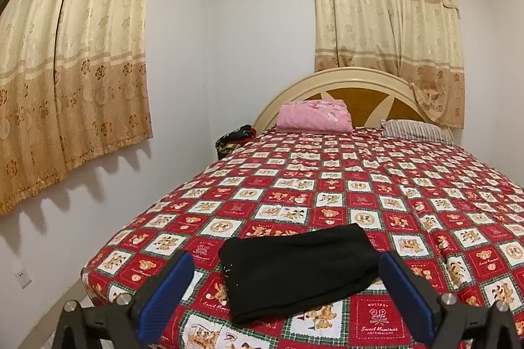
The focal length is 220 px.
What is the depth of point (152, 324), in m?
0.07
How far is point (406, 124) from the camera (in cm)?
153.5
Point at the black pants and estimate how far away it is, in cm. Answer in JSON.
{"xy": [296, 272], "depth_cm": 34.2}
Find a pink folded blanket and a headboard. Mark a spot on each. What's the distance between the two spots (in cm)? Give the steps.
Pink folded blanket: pixel (313, 116), depth ≈ 155.8 cm
Headboard: pixel (365, 84), depth ≈ 169.8 cm
Difference in the image plane ≈ 61.4 cm
Depth difference = 169.8 − 155.8 = 14.0 cm
Distance = √(difference in the image plane² + depth difference²) = √(61.4² + 14.0²) = 63.0 cm
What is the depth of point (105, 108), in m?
0.90
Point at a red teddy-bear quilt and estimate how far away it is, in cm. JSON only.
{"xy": [365, 193], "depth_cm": 64.6}
